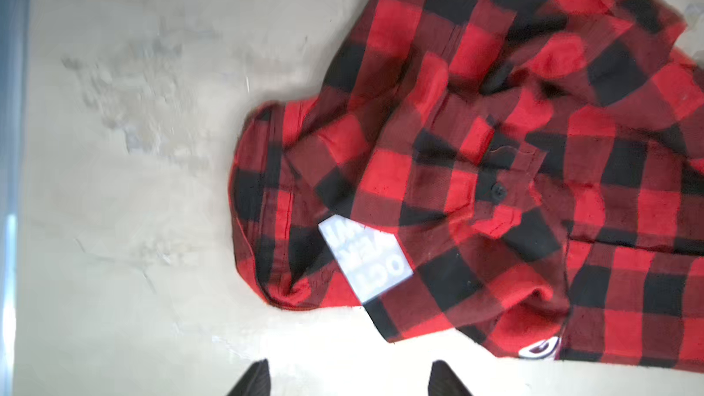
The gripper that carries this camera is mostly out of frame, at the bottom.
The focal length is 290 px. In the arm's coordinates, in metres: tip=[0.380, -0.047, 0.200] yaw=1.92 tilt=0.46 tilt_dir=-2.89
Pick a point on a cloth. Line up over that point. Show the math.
Cloth: at (514, 129)
Where the gripper would land: (337, 277)
Gap right in the picture ≈ 0.154 m
Gap up in the picture ≈ 0.117 m
Picture right, in the arm's axes = (cos(yaw), sin(yaw)) = (cos(1.92), sin(1.92)) = (-0.342, 0.940)
Picture up, in the arm's axes = (-sin(yaw), cos(yaw)) = (-0.940, -0.342)
Move = gap right · picture right + gap up · picture up = 0.154 · (-0.342, 0.940) + 0.117 · (-0.940, -0.342) = (-0.163, 0.105) m
Goal = tip + move = (0.380, -0.047) + (-0.163, 0.105) = (0.217, 0.058) m
Length of the move = √((-0.163)² + 0.105²) = 0.194 m
Lined up before the move (within 0.02 m)? 0.194 ≥ 0.02, so no
